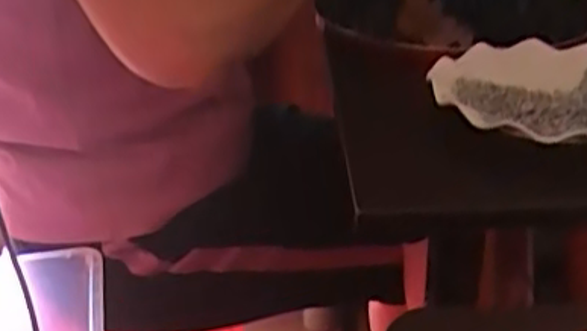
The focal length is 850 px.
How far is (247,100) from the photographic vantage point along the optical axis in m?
0.84

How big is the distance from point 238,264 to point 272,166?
0.39 m

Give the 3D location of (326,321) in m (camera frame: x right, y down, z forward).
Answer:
(0.066, 0.309, 1.680)

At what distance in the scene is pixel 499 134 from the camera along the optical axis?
599 millimetres

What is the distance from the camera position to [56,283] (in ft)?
2.56

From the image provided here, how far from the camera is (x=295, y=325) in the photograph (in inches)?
64.79

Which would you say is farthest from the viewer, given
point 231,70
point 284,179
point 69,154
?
point 284,179

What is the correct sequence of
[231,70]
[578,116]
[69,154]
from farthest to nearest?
[69,154] > [231,70] > [578,116]

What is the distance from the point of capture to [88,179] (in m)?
0.85

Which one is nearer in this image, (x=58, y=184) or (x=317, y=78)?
(x=58, y=184)

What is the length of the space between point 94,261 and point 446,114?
0.34 metres

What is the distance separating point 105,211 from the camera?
87.3cm

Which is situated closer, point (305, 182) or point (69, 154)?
point (69, 154)

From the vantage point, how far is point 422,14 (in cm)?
90.7

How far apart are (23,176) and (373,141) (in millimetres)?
337

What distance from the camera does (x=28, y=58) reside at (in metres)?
0.71

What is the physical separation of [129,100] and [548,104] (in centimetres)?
38.9

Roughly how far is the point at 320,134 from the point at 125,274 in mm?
448

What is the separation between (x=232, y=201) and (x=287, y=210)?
10.4cm

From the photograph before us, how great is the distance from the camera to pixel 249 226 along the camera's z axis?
141.6 centimetres

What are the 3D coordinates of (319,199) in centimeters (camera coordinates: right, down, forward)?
(4.2, 5.6, 139.2)

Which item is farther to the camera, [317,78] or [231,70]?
[317,78]

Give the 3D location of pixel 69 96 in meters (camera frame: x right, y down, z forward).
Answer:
(-0.206, -0.063, 0.788)
